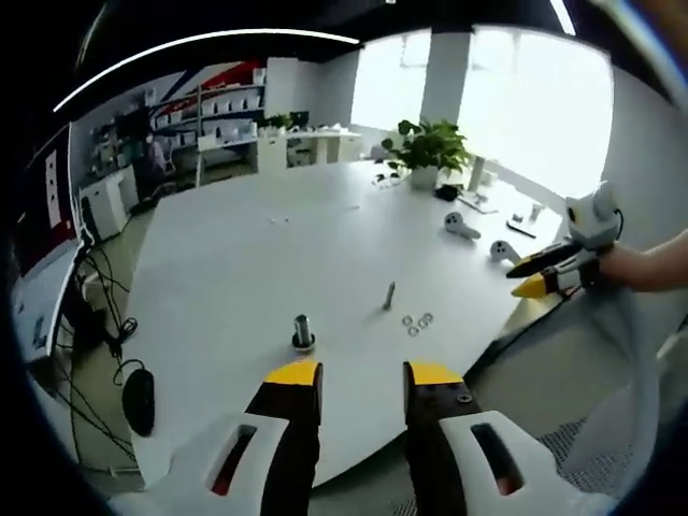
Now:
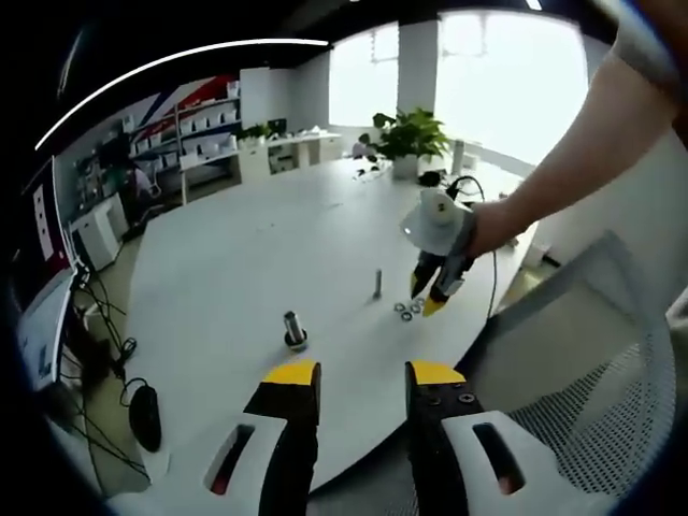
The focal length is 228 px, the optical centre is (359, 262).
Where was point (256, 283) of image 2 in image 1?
[266, 278]
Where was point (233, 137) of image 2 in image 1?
[254, 124]
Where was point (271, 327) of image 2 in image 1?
[278, 326]
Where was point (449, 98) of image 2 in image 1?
[474, 112]
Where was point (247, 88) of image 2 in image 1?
[273, 77]
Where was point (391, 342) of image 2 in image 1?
[396, 355]
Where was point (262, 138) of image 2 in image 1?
[283, 128]
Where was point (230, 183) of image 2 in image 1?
[246, 170]
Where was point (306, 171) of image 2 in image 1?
[324, 169]
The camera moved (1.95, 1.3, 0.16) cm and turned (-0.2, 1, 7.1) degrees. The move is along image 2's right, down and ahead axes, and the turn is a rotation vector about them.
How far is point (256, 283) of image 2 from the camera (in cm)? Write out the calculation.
Same point in image 1: (266, 278)
Lens distortion: too large to triangulate
Estimated depth: about 42.8 cm
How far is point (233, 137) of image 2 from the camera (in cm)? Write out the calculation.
Same point in image 1: (254, 124)
Lens distortion: too large to triangulate
Estimated depth: about 242.6 cm
